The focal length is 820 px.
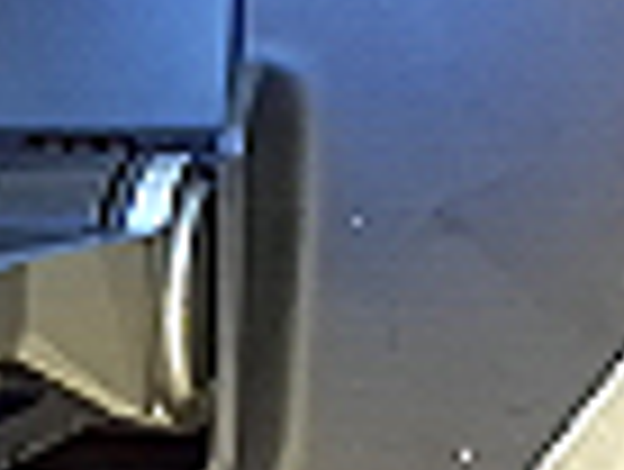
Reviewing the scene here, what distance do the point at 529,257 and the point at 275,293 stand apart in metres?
0.12

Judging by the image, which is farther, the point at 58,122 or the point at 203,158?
the point at 58,122

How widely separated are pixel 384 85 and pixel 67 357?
210mm

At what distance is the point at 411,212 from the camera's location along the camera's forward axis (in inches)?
16.11

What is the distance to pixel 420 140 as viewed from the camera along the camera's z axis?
0.41 meters

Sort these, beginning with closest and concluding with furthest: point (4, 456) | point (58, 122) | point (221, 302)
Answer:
point (4, 456) → point (221, 302) → point (58, 122)

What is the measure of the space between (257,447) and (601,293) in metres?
0.17

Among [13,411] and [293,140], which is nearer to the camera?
[13,411]

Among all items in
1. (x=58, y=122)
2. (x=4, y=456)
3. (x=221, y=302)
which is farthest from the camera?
(x=58, y=122)

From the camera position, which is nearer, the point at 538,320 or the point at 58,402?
the point at 58,402

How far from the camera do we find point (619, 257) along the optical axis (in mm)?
404

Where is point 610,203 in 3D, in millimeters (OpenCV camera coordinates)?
(132, -15, 404)

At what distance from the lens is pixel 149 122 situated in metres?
0.44

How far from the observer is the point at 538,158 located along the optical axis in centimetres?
40.7

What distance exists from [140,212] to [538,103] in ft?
0.64

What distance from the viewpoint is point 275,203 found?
0.41 meters

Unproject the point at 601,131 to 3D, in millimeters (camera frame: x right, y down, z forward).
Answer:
(129, -48, 405)

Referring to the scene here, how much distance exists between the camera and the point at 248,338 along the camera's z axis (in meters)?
0.41

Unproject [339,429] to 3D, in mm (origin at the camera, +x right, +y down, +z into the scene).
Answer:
(11, 94, 409)

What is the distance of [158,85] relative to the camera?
438mm

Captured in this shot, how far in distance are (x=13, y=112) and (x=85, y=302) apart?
0.696 ft

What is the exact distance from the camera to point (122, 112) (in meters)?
0.44

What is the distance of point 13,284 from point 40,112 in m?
0.24
